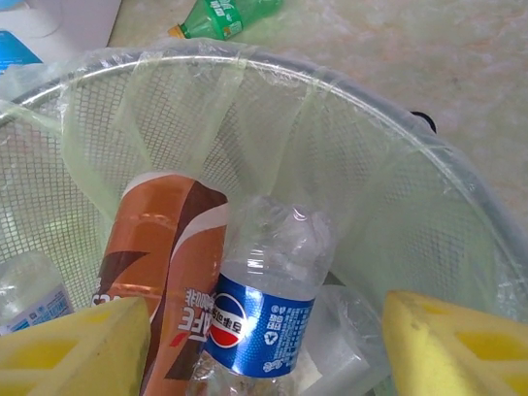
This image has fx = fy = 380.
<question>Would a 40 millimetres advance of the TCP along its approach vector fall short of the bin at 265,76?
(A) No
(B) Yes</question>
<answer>B</answer>
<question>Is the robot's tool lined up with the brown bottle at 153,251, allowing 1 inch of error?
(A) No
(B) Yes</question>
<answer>A</answer>
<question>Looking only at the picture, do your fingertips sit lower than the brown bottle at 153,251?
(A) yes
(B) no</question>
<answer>A</answer>
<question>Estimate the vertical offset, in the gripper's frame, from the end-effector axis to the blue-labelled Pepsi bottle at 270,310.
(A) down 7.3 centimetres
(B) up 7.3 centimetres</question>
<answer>A</answer>
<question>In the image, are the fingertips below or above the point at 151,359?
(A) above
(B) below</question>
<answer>A</answer>
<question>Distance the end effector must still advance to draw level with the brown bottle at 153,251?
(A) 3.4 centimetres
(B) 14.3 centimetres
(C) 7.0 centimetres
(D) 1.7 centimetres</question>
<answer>C</answer>
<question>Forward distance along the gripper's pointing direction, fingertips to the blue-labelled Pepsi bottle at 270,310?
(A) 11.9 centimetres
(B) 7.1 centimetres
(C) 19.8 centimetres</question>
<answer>B</answer>
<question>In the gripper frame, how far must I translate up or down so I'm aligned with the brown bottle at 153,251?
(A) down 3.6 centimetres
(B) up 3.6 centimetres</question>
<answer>A</answer>
